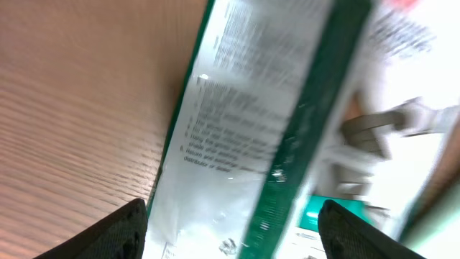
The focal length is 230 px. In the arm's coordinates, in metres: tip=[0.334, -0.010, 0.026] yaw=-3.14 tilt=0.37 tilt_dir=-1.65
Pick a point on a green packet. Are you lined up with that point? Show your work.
Green packet: pixel (264, 98)
Going straight down, the gripper lands at: (228, 193)
Offset right in the image: about 0.016 m
Offset up in the image: about 0.047 m
Image right, in the arm's axes = (cos(yaw), sin(yaw)) = (cos(-3.14), sin(-3.14)) = (-1.000, -0.002)
Image up, in the arm's axes = (-sin(yaw), cos(yaw)) = (0.002, -1.000)
Move = offset right * image right + offset up * image up = 0.016 * (-1.000, -0.002) + 0.047 * (0.002, -1.000) = (-0.016, -0.047) m
Target = tip + move = (0.334, -0.010) + (-0.016, -0.047) = (0.318, -0.057) m
Distance to move = sqrt((-0.016)^2 + (-0.047)^2) = 0.050 m
Lined up (within 0.02 m)? 0.050 >= 0.02, so no
